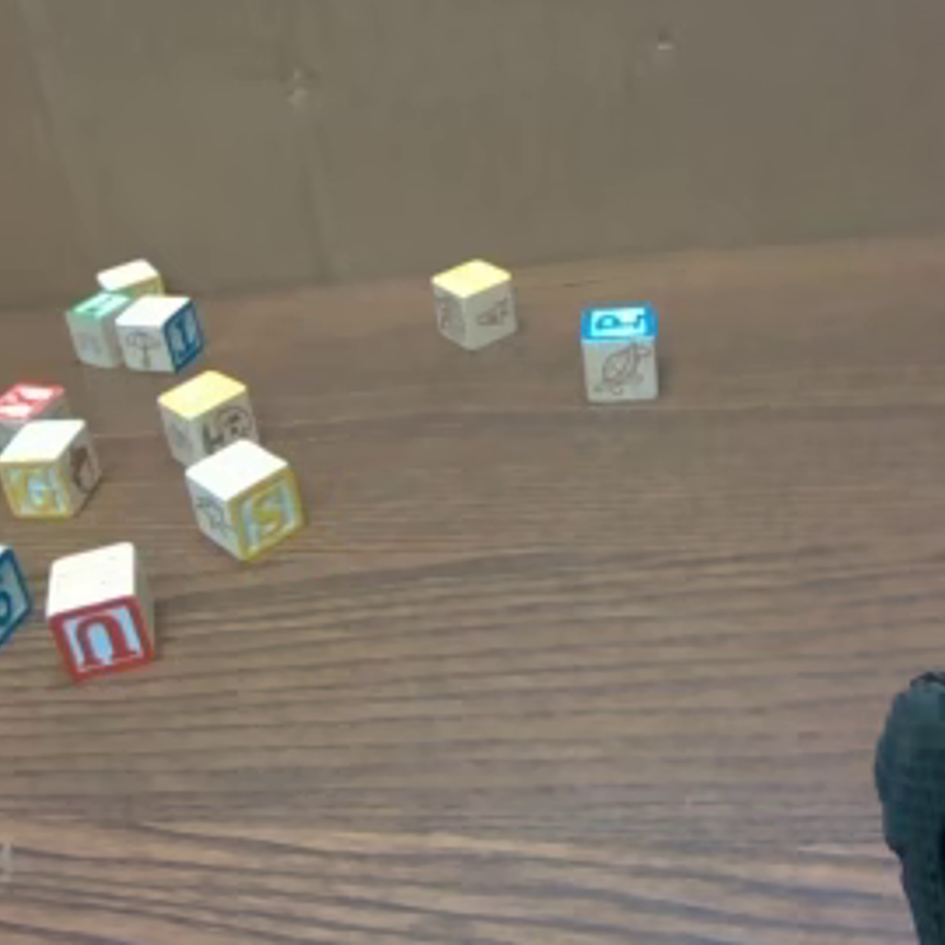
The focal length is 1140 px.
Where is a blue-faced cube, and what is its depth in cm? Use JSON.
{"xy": [617, 327], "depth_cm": 47.7}
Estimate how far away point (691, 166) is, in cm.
59.2
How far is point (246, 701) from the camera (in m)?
0.363
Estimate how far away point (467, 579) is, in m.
0.397
